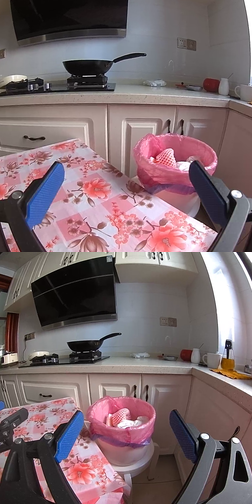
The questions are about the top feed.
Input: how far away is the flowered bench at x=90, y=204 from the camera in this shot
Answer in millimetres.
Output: Approx. 311mm.
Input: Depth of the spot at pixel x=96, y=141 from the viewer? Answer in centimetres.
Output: Approx. 67cm.
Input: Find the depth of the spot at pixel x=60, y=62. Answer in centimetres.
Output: Approx. 105cm.
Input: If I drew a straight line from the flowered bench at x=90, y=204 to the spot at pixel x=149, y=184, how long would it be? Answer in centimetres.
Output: Approx. 15cm.
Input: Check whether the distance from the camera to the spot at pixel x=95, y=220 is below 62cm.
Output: Yes.
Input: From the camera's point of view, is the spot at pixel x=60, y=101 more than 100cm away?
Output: No.
